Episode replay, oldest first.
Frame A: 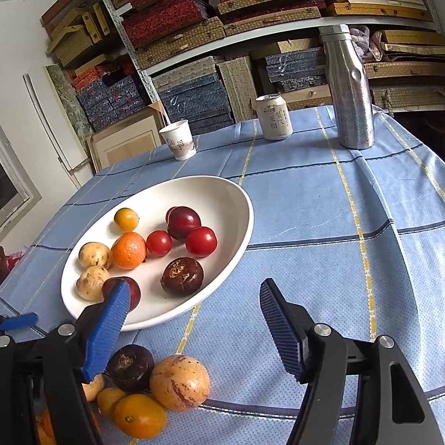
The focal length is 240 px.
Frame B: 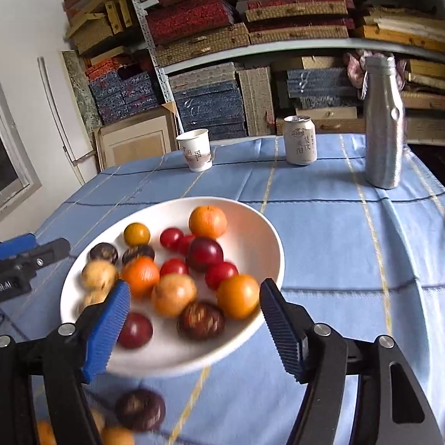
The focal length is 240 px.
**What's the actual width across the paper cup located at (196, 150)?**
2.4in.

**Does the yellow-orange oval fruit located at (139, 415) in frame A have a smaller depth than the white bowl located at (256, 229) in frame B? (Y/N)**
Y.

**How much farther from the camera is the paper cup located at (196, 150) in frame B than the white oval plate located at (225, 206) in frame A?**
7.8in.

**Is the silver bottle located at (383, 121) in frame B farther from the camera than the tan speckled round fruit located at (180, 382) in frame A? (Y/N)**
Y.

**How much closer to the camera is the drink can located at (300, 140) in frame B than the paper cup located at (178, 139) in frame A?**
5.1in.

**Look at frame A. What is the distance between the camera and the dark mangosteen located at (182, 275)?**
8.4in.

